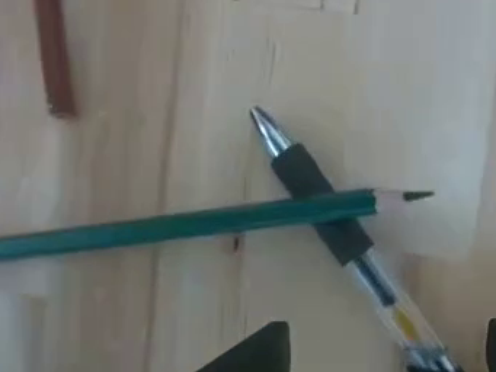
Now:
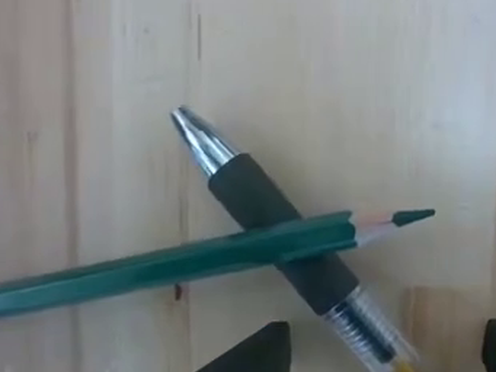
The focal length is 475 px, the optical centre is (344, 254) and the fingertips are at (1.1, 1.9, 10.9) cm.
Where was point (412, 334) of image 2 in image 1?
[409, 288]
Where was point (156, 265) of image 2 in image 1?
[222, 217]
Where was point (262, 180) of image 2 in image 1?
[309, 163]
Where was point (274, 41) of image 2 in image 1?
[328, 66]
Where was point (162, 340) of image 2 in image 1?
[219, 277]
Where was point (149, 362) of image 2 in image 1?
[208, 294]
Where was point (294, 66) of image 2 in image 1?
[341, 84]
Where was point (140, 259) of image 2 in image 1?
[210, 213]
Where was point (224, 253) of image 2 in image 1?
[274, 213]
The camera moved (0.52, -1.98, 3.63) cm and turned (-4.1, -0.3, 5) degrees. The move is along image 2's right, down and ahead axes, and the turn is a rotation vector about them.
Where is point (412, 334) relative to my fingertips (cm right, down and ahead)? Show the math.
Same point in image 1: (409, 288)
Lens distortion: small
With the camera's turn undone = (409, 288) rotated by (4.1, 0.3, -5) degrees = (413, 248)
Parallax in y = 248 - 334 = -86 px
Pixels from centre = 248 - 254 = -6 px
Depth = (focal length × move down - pixels from centre × move ahead) / parallax = (475 × (-1.98) - (-6) × 3.63) / (-86) = (-940.5 - (-21.78)) / (-86) = -918.72 / (-86) = 10.7 cm
Right of the camera = (x - centre x) × depth / focal length = (412 - 344) × 10.7 / 475 = 1.5 cm
Down from the camera = (y - centre y) × depth / focal length = (334 - 254) × 10.7 / 475 = 1.8 cm
From the fingertips = (right, down, depth) - fingertips = (1.5, 1.8, 10.7) - (1.1, 1.9, 10.9) = (0.4, -0.1, -0.2) cm
Would closing now pinch that exact spot? yes
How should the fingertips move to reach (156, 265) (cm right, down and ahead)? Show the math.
Same point in image 1: (222, 217)
Lens distortion: small
With the camera's turn undone = (222, 217) rotated by (4.1, 0.3, -5) degrees = (219, 193)
Parallax in y = 193 - 265 = -72 px
Pixels from centre = 193 - 254 = -61 px
Depth = (focal length × move down - pixels from centre × move ahead) / parallax = (475 × (-1.98) - (-61) × 3.63) / (-72) = (-940.5 - (-221.43)) / (-72) = -719.07 / (-72) = 10.0 cm
Right of the camera = (x - centre x) × depth / focal length = (156 - 344) × 10.0 / 475 = -4.0 cm
Down from the camera = (y - centre y) × depth / focal length = (265 - 254) × 10.0 / 475 = 0.2 cm
From the fingertips = (right, down, depth) - fingertips = (-4.0, 0.2, 10.0) - (1.1, 1.9, 10.9) = (-5.1, -1.7, -0.9) cm
Would closing now pinch that exact spot? no
